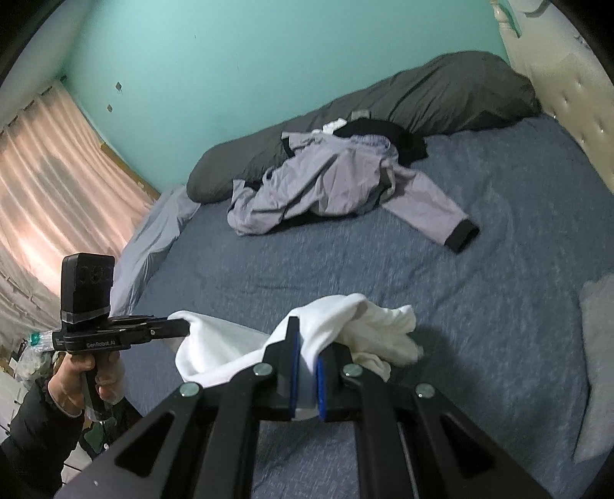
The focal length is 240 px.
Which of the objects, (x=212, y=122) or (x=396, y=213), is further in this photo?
(x=212, y=122)

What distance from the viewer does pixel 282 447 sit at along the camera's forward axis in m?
0.35

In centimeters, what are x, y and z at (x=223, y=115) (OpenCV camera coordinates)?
(-48.8, -87.4, 112.4)

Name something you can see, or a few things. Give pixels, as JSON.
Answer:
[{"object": "garment", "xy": [384, 330]}, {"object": "pale grey cloth", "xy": [599, 346]}, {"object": "pink curtain", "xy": [46, 173]}]

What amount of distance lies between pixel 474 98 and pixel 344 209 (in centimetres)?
63.0

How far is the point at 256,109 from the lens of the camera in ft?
3.48

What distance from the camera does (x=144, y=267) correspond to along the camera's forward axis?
43.43 inches

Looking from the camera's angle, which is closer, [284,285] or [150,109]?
[284,285]

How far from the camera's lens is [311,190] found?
65.3 cm

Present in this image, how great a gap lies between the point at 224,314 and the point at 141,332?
47.3 centimetres

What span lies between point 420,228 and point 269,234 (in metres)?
0.50

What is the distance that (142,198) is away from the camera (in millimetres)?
1765

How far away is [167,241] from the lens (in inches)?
49.64

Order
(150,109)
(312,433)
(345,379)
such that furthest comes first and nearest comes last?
(150,109)
(312,433)
(345,379)

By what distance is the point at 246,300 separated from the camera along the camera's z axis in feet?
2.17

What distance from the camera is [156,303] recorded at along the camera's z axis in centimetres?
93.3

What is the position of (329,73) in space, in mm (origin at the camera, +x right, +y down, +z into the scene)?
(102, -866, 811)

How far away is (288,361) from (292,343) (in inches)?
0.46
